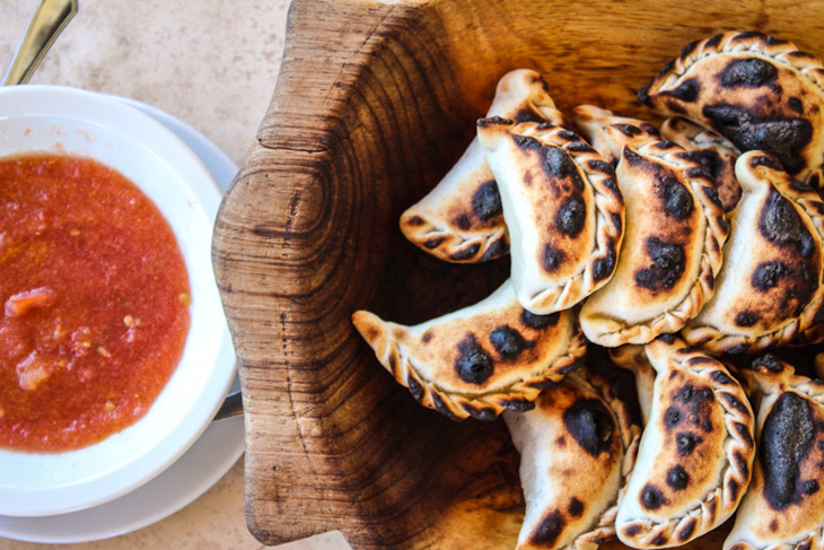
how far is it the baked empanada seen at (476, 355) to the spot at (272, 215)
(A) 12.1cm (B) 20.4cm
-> A
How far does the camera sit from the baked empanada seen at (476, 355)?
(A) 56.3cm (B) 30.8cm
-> A
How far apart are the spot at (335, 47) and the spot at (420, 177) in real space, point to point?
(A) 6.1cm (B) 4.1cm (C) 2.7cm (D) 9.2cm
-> D
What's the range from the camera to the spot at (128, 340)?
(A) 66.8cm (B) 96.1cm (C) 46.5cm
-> A
